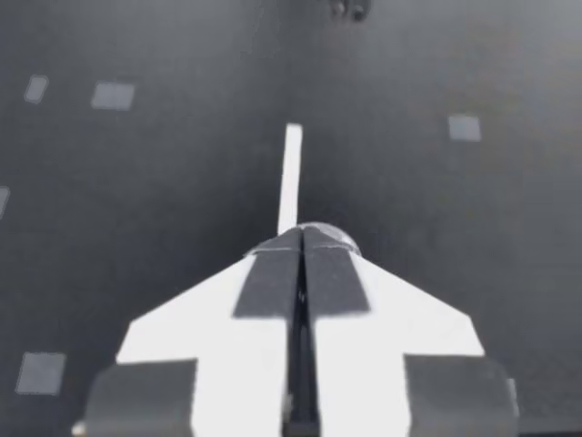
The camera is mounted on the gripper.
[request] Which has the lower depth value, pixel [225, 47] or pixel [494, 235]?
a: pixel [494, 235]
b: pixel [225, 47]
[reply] a
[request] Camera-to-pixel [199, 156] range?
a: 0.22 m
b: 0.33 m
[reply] b
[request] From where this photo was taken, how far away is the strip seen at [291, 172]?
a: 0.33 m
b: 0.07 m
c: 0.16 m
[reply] a
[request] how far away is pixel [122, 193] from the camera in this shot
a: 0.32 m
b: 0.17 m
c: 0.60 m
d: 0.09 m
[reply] a
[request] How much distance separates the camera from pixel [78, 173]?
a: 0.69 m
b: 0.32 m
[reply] b
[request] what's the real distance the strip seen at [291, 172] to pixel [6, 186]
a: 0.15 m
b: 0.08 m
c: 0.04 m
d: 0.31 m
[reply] a
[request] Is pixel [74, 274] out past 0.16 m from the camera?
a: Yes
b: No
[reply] a
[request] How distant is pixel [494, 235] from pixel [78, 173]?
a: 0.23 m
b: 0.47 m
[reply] a
